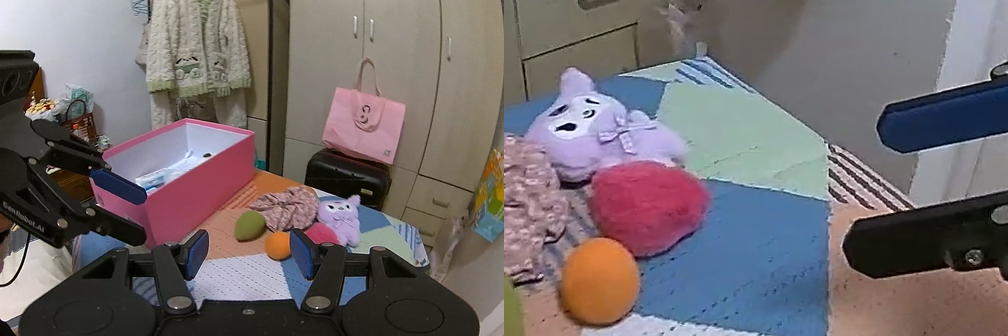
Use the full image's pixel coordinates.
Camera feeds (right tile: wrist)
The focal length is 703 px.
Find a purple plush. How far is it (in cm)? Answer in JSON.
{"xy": [600, 129], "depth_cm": 43.6}
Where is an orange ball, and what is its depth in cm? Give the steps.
Pixel: (600, 280)
Edges: (599, 237), (599, 328)
Size in pixels = 328 − 237 = 91 px
Physical size ≈ 4.6 cm
Depth = focal length × physical size / size in pixels = 703 × 4.6 / 91 = 35.5 cm
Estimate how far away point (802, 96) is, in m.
1.182
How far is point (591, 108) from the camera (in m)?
0.450
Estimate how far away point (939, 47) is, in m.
0.878
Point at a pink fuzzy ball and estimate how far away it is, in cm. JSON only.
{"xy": [653, 209], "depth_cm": 38.1}
